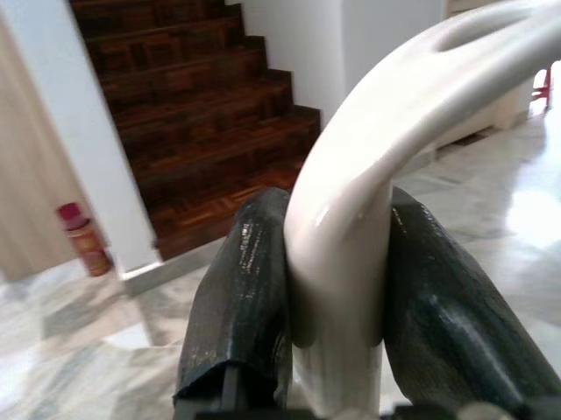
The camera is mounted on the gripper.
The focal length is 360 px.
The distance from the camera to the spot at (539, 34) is 0.07 meters.
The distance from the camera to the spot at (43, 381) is 1.00 meters.
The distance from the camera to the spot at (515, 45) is 0.07 meters.
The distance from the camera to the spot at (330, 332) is 0.07 meters.
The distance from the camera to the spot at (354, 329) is 0.07 meters.
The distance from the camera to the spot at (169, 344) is 1.05 meters.
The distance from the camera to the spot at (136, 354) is 1.03 meters.
